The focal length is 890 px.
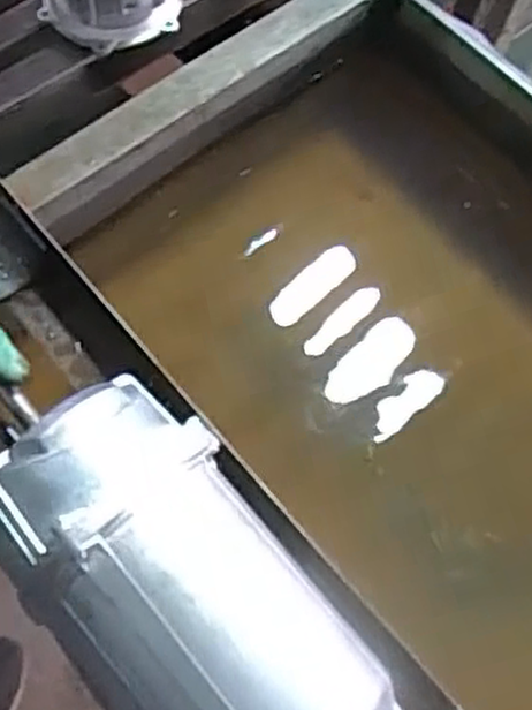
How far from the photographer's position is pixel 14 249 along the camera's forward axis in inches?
25.59

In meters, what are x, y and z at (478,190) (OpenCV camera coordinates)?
(0.204, -0.161, 0.863)

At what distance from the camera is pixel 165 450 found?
52.1cm

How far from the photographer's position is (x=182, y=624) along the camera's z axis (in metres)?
0.476

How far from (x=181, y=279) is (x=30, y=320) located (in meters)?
0.219

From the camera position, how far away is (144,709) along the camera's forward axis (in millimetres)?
496

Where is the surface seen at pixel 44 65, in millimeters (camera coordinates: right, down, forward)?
(-195, -254, 740)

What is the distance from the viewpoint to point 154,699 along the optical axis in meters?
0.484

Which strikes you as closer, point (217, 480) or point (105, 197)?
point (217, 480)

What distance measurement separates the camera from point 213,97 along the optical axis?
2.498ft

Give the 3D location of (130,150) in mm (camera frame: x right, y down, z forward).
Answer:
(-114, -172, 726)

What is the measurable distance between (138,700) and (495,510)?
1.456 ft

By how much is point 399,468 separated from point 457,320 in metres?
0.156

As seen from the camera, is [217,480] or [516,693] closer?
[217,480]

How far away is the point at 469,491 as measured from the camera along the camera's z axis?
2.788 ft

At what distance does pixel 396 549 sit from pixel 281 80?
43.9 cm

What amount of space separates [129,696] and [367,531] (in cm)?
37.4

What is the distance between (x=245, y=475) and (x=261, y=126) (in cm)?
42.9

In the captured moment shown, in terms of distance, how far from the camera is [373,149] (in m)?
0.886

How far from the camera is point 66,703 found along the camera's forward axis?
1322 mm
